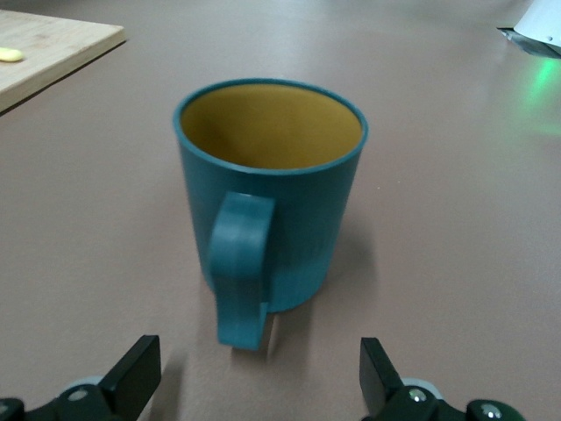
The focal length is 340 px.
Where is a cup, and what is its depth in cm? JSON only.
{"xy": [272, 146], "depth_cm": 18.1}
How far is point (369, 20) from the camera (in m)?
0.651
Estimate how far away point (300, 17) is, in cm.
62.4
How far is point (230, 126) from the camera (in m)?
0.168
